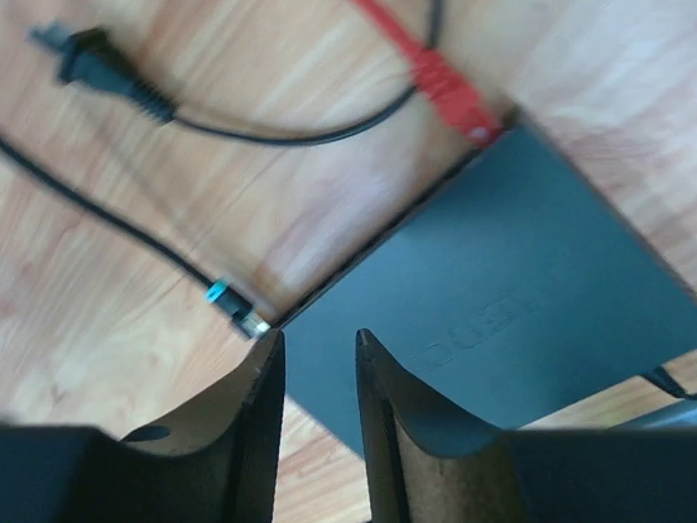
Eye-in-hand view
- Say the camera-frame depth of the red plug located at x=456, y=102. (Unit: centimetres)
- around 15.5 cm
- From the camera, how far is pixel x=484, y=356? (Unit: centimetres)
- around 19.2 cm
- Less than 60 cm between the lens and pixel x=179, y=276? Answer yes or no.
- yes
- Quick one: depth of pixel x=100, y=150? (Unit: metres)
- around 0.218 m
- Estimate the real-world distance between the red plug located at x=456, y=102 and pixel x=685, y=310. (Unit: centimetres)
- around 10.0 cm
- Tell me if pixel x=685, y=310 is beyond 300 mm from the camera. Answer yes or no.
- no
